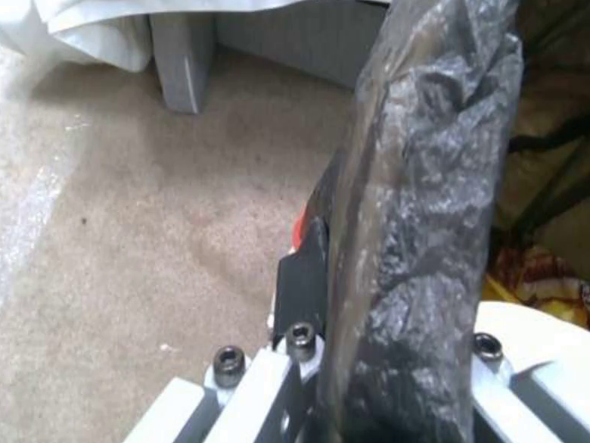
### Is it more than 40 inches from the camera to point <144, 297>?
no

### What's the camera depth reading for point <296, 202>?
21.9 inches, roughly.

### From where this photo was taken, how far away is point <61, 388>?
That's 15.9 inches.

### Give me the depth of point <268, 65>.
I'd estimate 26.6 inches.

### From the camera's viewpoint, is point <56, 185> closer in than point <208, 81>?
yes

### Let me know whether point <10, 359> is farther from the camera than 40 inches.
no

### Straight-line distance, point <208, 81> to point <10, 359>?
Close to 16.3 inches.

